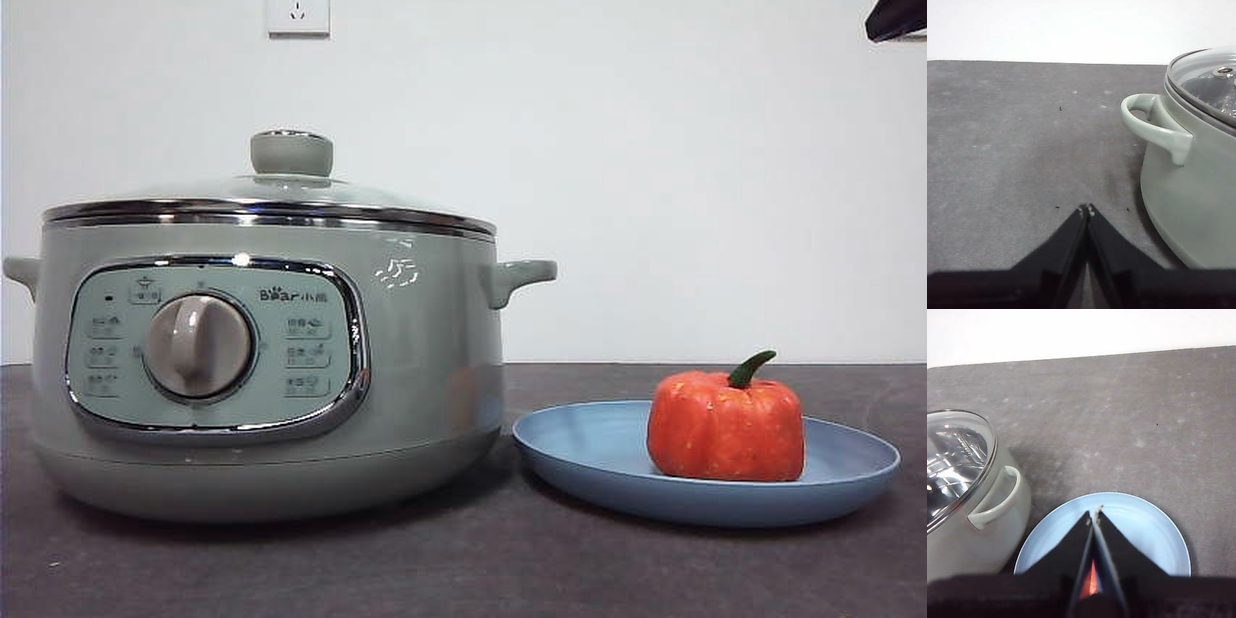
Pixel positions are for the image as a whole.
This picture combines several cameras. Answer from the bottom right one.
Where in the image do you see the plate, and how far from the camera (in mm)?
[1153,527], 362 mm

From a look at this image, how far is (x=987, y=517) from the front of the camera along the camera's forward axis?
294 mm

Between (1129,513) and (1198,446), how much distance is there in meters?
0.17

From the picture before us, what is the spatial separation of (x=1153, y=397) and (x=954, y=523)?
43.3 cm

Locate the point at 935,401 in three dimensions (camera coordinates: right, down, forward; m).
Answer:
(-0.384, -0.164, 0.786)

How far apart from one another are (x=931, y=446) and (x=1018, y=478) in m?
0.20

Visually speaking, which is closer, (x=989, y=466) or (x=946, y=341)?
(x=989, y=466)

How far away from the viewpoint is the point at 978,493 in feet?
0.99

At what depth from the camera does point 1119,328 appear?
70.3 centimetres

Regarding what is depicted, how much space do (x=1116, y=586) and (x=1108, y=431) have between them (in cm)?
46.3

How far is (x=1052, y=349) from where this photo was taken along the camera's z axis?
0.80 m

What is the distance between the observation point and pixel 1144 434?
0.50 metres

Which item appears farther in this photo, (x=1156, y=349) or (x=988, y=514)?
(x=1156, y=349)

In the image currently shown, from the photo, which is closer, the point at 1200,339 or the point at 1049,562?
the point at 1049,562

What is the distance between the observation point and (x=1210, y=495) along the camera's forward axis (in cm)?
38.4

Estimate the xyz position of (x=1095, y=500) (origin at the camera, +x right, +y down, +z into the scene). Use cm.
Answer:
(1.9, 5.1, 40.0)

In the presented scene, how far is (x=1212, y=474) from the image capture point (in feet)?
1.33

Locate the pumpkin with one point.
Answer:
(1089, 584)

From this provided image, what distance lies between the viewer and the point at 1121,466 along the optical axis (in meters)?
0.46
